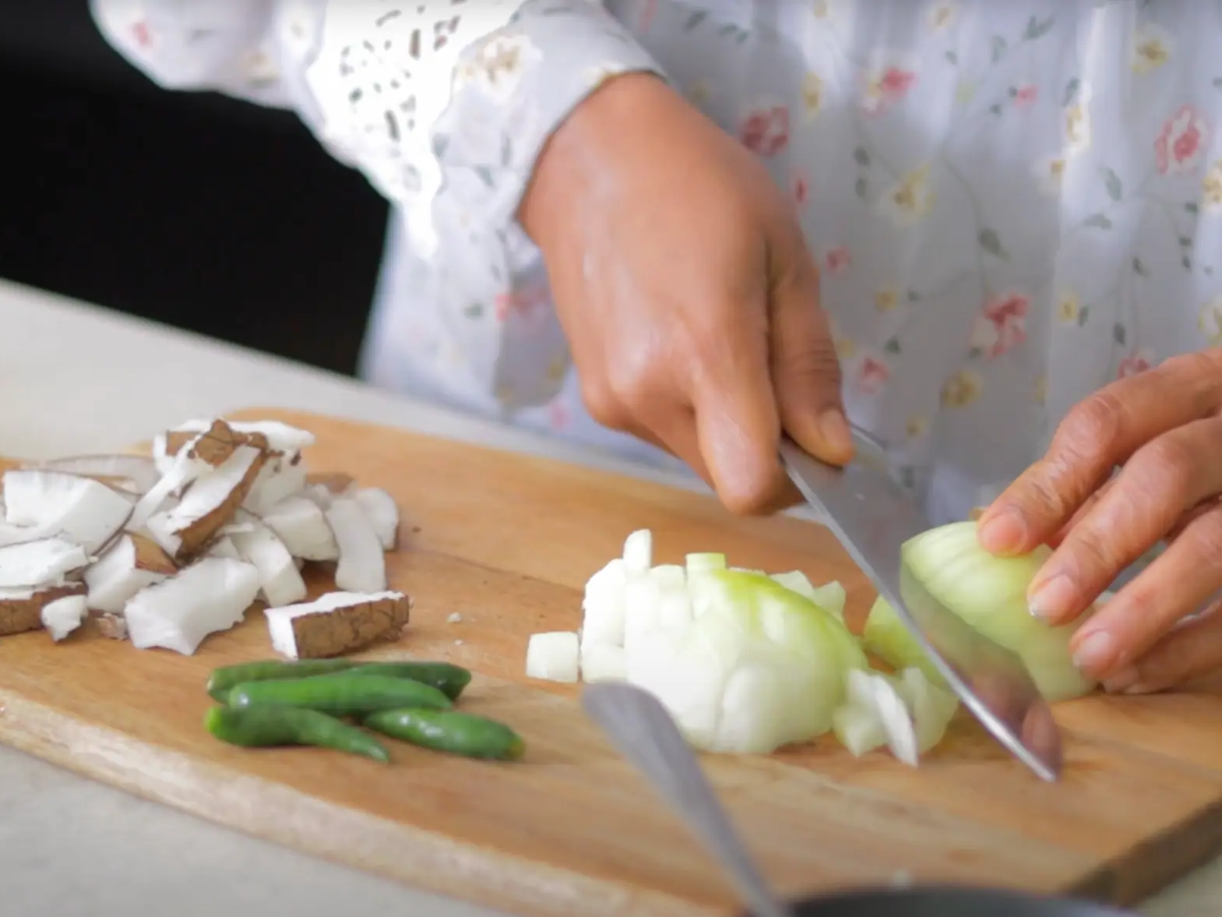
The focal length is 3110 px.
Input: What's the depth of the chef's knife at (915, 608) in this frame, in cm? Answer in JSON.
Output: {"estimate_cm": 96.0}
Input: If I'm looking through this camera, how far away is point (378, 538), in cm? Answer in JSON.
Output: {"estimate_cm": 106.3}
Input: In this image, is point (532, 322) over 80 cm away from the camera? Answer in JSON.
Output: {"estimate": true}
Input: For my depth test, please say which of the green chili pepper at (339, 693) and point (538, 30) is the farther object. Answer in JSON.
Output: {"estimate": "point (538, 30)"}
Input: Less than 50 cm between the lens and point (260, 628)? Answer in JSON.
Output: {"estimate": false}
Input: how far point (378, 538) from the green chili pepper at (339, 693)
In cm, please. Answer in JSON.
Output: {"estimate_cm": 14.4}
